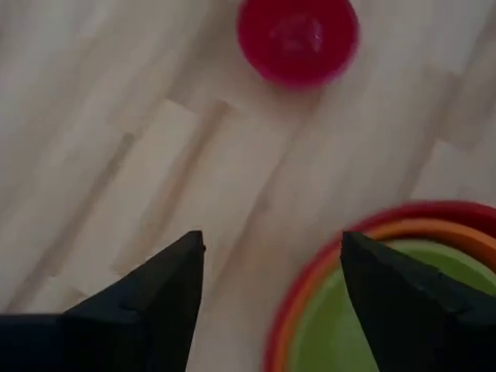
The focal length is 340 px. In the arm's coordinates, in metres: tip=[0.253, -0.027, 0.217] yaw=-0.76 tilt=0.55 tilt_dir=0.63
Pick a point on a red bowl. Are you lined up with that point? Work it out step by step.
Red bowl: pixel (299, 34)
Where the gripper would land: (233, 252)
Offset right in the image ~ 0.064 m
Offset up in the image ~ 0.224 m
Image right, in the arm's axes = (cos(yaw), sin(yaw)) = (cos(-0.76), sin(-0.76)) = (0.725, -0.689)
Image up, in the arm's axes = (-sin(yaw), cos(yaw)) = (0.689, 0.725)
Move = offset right * image right + offset up * image up = 0.064 * (0.725, -0.689) + 0.224 * (0.689, 0.725) = (0.201, 0.118) m
Target = tip + move = (0.253, -0.027) + (0.201, 0.118) = (0.454, 0.091) m
Length of the move = sqrt(0.201**2 + 0.118**2) = 0.233 m
Lined up (within 0.02 m)? 0.233 >= 0.02, so no
